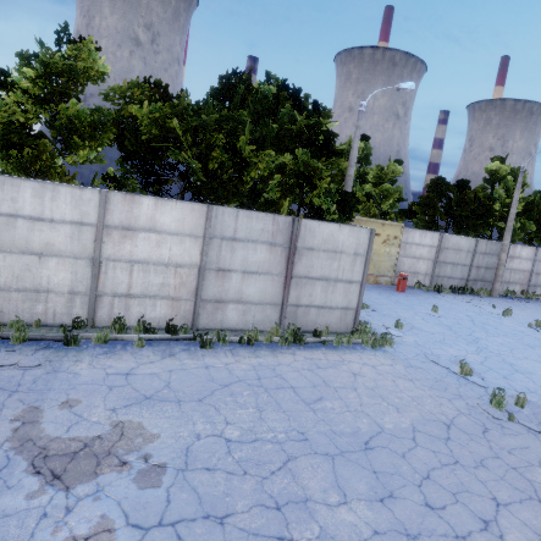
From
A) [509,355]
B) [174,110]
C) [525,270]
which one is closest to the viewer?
[174,110]

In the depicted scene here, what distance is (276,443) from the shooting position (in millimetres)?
7125

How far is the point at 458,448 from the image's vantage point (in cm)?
767

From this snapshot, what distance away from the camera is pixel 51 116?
12.3 metres

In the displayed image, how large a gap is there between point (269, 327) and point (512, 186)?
85.0 feet

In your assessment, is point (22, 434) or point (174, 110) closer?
point (22, 434)

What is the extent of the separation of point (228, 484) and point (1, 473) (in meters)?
3.07

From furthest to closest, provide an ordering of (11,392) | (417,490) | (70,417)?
(11,392) > (70,417) > (417,490)

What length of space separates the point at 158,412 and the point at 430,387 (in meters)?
6.85

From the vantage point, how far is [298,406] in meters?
8.48

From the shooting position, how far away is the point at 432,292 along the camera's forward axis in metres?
24.0

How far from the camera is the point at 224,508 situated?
560 centimetres

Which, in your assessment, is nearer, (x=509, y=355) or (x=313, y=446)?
(x=313, y=446)

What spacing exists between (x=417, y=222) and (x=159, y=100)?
22241 millimetres

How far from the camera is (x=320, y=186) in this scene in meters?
14.3

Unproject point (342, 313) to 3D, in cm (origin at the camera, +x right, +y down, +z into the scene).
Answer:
(252, 144, 1339)

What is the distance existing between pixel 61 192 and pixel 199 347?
523 cm

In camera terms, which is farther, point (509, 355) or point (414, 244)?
point (414, 244)

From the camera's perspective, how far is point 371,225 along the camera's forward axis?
22768mm

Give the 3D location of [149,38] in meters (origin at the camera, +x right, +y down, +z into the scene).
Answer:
(-23.38, -45.46, 75.52)

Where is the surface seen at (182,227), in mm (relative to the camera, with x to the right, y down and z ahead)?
(-2435, -1234, 11170)

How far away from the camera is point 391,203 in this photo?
32003mm

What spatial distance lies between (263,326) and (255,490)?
679 cm
